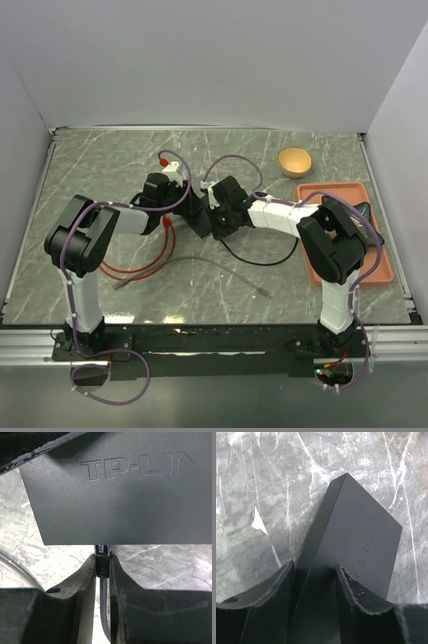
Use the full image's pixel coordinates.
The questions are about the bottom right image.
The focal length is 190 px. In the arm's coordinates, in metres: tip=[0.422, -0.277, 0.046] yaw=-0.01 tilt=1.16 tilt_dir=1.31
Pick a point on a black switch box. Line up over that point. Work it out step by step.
Black switch box: pixel (354, 540)
Going straight down, the gripper lands at: (315, 568)
Offset right in the picture: about 0.035 m
Offset up in the picture: about 0.026 m
Picture right, in the arm's axes = (cos(yaw), sin(yaw)) = (cos(-0.01), sin(-0.01)) = (1.000, -0.010)
Picture up, in the arm's axes = (-sin(yaw), cos(yaw)) = (0.010, 1.000)
Move = offset right * picture right + offset up * picture up = 0.035 * (1.000, -0.010) + 0.026 * (0.010, 1.000) = (0.035, 0.026) m
New position = tip + move = (0.422, -0.277) + (0.035, 0.026) = (0.457, -0.251) m
Length of the move = sqrt(0.035^2 + 0.026^2) = 0.044 m
Lined up before the move (within 0.02 m)? 0.044 >= 0.02, so no
